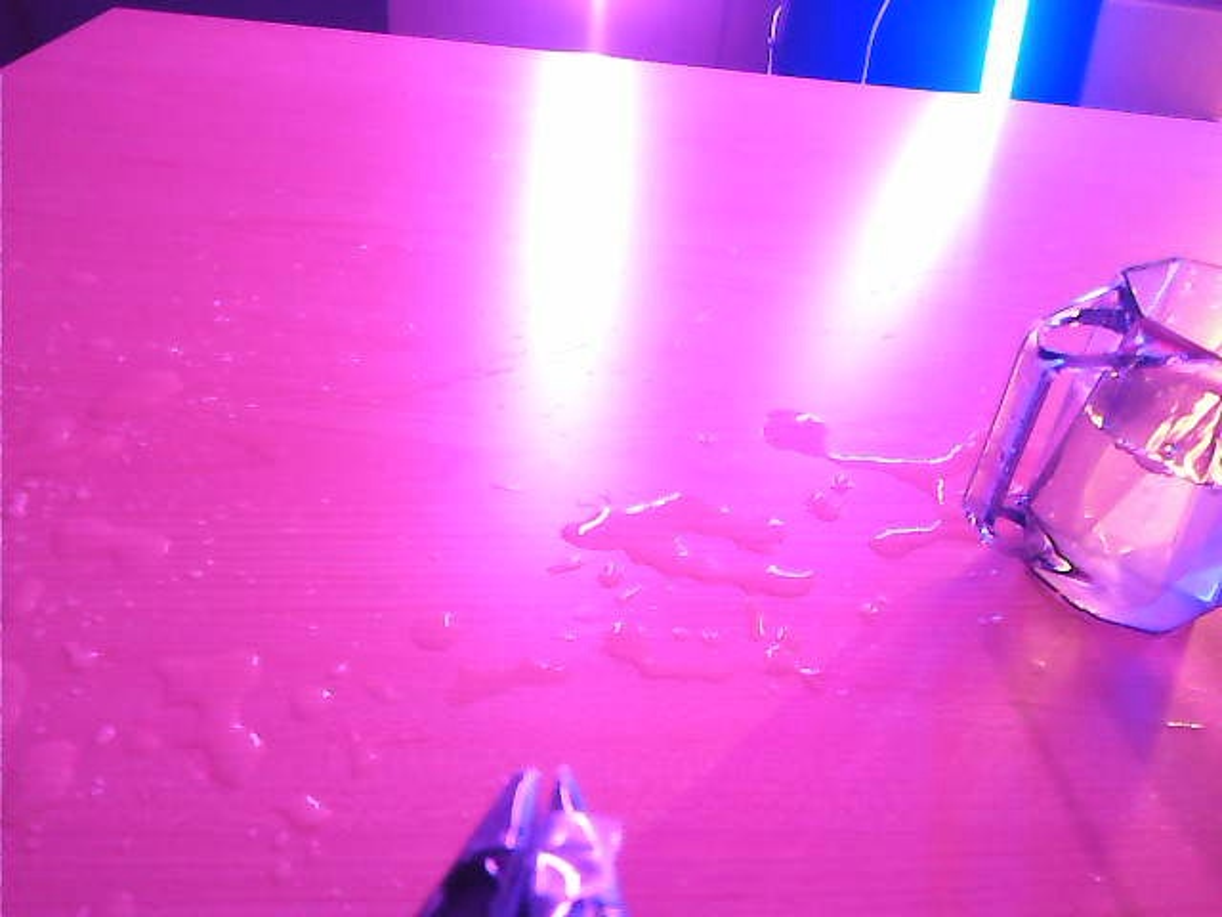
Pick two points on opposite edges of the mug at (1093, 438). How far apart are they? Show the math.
True span ≈ 10.8 cm
Endpoints: (1093, 293), (1093, 614)
Span in the image = 614 − 293 = 321 px
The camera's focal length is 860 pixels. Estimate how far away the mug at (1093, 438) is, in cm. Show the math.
Distance = focal length × true span ÷ span in the image = 860 × 10.8 ÷ 321 = 28.9 cm
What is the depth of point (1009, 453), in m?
0.265
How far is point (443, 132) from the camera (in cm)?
60.3
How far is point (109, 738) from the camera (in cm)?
22.1
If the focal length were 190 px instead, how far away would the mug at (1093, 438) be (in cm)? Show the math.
Distance = focal length × true span ÷ span in the image = 190 × 10.8 ÷ 321 = 6.4 cm
